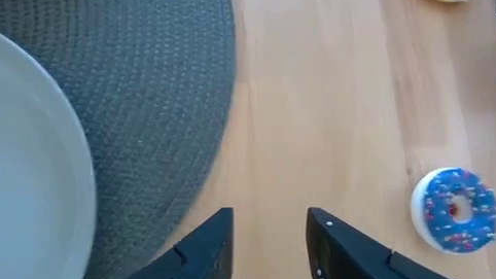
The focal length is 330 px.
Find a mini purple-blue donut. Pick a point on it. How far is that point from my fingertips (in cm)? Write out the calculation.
Where the fingertips would meet: pixel (264, 224), depth ≈ 11.0 cm
Mini purple-blue donut: pixel (455, 205), depth ≈ 19.1 cm
Forward = object depth - fingertip depth = 19.1 - 11.0 = 8.1 cm
Right of the fingertips ≈ 11.9 cm
Down from the fingertips ≈ 0.4 cm
Distance = √(forward² + right² + down²) = √(8.1² + 11.9² + 0.4²) = 14.4 cm
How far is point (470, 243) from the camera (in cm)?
18.6
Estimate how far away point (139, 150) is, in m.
0.18
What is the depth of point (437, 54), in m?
0.23
